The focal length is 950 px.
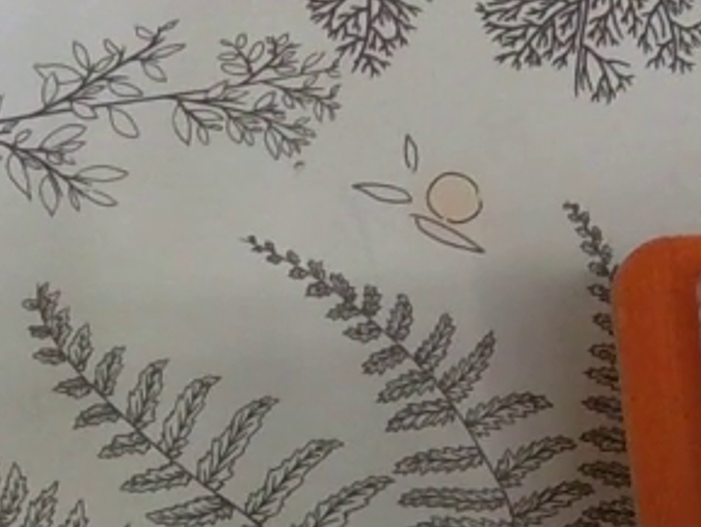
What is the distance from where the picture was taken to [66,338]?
4.79 inches

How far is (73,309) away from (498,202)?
5.8 cm

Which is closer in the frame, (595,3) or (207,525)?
(207,525)

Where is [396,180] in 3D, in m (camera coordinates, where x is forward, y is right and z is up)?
(0.129, 0.006, 0.011)

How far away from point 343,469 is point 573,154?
0.053 m

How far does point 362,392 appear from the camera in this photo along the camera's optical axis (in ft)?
0.402

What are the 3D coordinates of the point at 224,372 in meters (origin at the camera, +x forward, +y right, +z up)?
(0.122, -0.016, -0.014)

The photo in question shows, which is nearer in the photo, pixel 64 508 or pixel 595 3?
pixel 64 508

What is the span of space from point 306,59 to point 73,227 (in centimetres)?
3.9

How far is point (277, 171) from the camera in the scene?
0.129m

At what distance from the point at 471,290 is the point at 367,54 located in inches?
1.41

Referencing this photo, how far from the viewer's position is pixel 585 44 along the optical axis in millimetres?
136

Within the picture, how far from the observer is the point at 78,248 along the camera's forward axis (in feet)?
0.408

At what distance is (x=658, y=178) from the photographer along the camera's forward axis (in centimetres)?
13.2

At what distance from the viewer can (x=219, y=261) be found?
0.411 ft

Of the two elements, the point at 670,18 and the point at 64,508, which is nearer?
the point at 64,508

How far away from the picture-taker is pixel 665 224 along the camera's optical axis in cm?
13.0

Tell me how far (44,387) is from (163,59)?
1.86 inches

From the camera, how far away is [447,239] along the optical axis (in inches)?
5.04

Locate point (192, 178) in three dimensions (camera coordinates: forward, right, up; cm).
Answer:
(12.8, -2.1, 1.1)

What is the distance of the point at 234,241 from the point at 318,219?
0.038 ft
